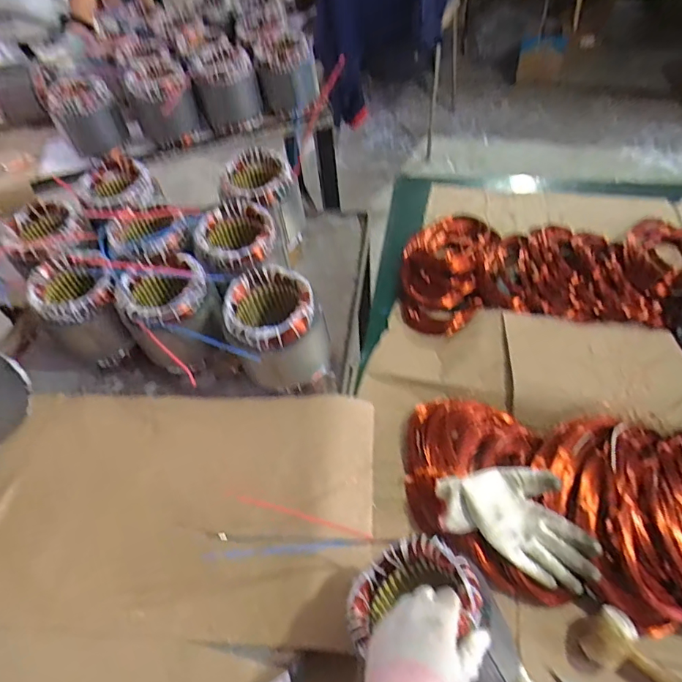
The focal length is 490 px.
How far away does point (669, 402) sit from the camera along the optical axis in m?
0.770

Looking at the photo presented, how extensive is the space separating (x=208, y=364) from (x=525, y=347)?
56.3 cm

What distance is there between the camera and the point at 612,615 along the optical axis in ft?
1.988

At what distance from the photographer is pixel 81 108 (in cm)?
121.6

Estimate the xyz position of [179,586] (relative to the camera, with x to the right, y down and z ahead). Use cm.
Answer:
(-21.8, 33.1, 65.9)

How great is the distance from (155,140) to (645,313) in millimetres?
1271

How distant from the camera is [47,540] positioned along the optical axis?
70.8 centimetres

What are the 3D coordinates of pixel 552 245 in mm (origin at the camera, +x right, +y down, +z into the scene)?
(433, -196, 1002)

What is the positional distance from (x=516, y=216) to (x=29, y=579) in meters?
1.175

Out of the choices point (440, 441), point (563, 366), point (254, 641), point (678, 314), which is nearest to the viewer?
point (254, 641)

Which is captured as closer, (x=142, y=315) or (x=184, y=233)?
(x=142, y=315)

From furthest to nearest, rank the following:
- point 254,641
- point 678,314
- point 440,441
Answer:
point 678,314, point 440,441, point 254,641

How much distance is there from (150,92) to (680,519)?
1383mm

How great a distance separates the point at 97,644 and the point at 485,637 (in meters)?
0.488

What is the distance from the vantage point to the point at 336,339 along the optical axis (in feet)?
3.014

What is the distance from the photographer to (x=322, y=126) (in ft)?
4.810

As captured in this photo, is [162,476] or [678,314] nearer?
[162,476]

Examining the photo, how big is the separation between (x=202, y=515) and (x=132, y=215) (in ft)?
1.858

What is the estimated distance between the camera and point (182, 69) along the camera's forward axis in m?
1.327

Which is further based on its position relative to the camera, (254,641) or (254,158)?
(254,158)

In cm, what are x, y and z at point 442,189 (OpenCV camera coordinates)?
(25.5, -38.1, 123.1)

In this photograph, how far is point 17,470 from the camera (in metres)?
0.783

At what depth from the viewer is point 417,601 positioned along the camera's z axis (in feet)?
1.568
